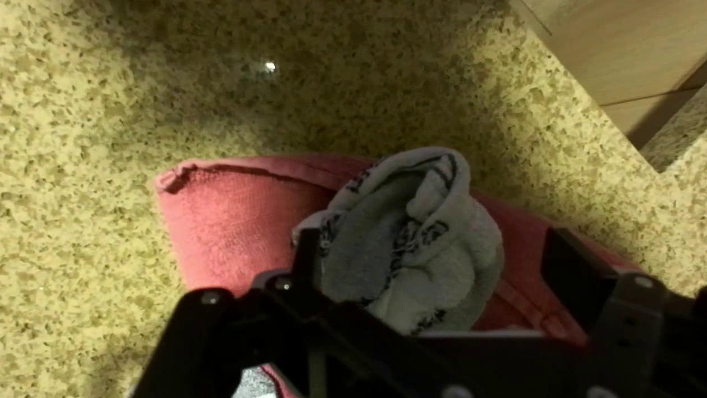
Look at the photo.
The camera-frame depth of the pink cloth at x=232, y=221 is 8.4 inches.
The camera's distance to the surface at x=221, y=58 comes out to 8.3 inches.
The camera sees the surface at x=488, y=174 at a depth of 9.0 inches.
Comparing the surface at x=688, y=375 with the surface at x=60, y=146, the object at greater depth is the surface at x=60, y=146.
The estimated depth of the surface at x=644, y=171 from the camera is 9.3 inches.
